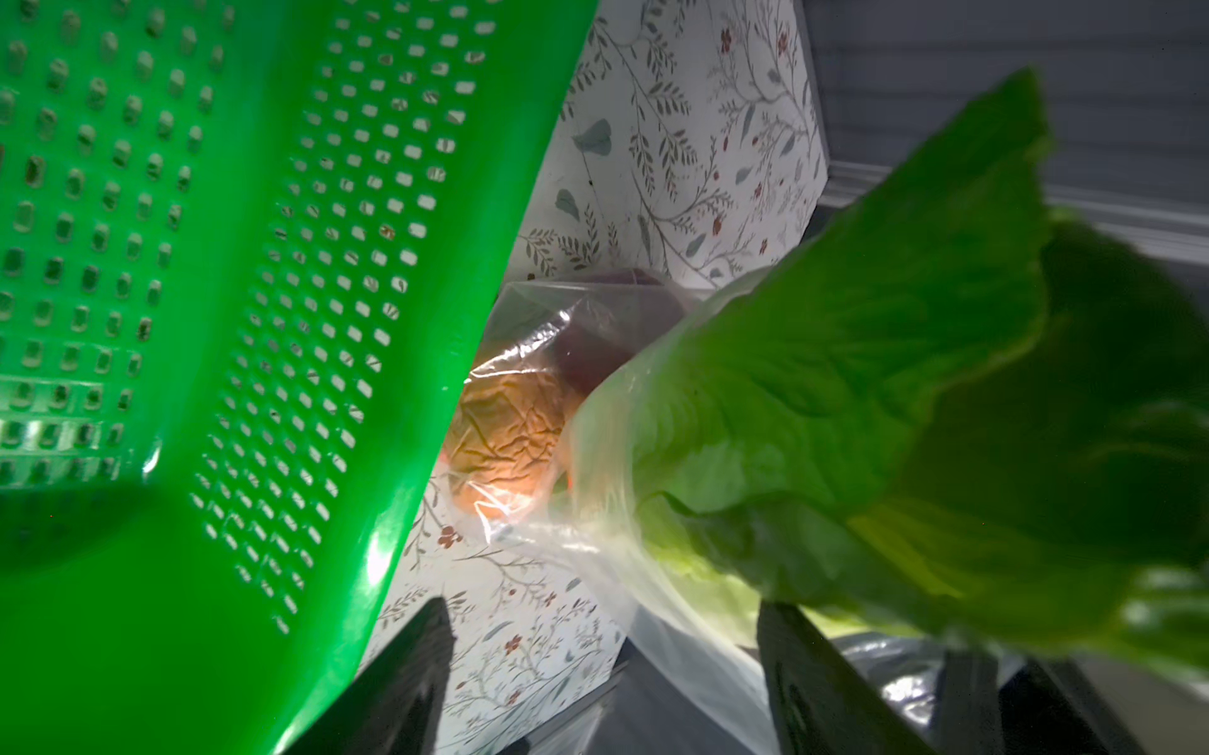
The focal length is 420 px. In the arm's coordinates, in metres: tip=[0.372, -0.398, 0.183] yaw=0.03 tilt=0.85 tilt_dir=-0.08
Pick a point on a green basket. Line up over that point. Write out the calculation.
Green basket: at (271, 166)
Spot straight below the gripper: (323, 371)
Gap right in the image ≈ 0.004 m
Gap up in the image ≈ 0.076 m
Image right, in the arm's axes = (cos(yaw), sin(yaw)) = (cos(0.03), sin(0.03)) = (1.000, 0.030)
Image up, in the arm's axes = (-sin(yaw), cos(yaw)) = (-0.030, 1.000)
Move = gap right × image right + gap up × image up = 0.004 × (1.000, 0.030) + 0.076 × (-0.030, 1.000) = (0.002, 0.076) m
New position = tip + move = (0.372, -0.398) + (0.002, 0.076) = (0.374, -0.322) m
Length of the move = √(0.002² + 0.076²) = 0.076 m
Already lined up (within 0.02 m)? 0.076 ≥ 0.02, so no
